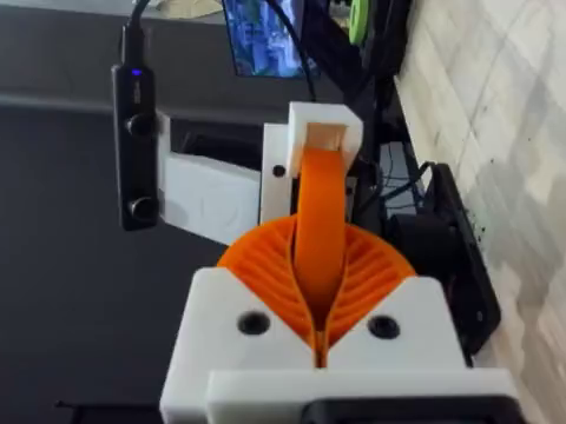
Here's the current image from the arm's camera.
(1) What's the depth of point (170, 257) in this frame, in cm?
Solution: 247.3cm
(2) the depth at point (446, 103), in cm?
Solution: 49.5cm
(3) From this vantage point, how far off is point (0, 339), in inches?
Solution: 84.2in
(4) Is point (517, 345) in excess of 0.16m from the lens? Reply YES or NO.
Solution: YES
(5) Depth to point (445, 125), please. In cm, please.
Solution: 49.1cm
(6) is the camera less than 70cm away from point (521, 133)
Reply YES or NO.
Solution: YES
